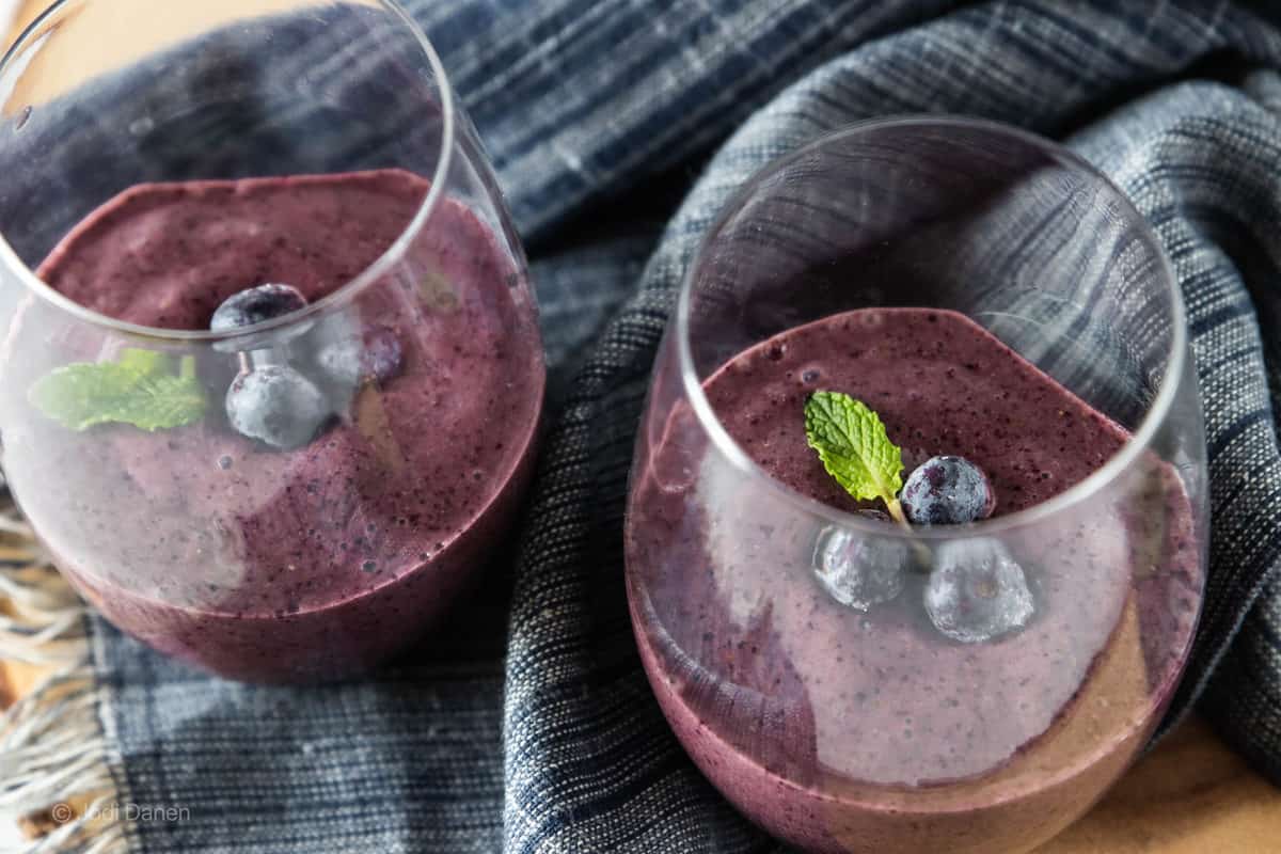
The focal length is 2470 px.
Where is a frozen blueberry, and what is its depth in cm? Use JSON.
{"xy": [976, 591], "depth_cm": 32.2}
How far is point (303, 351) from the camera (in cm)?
35.2
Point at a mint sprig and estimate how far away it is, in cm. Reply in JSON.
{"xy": [122, 392], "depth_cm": 35.8}
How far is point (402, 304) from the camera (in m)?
0.361
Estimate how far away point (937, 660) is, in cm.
32.9
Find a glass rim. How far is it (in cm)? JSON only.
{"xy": [922, 531], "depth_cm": 31.1}
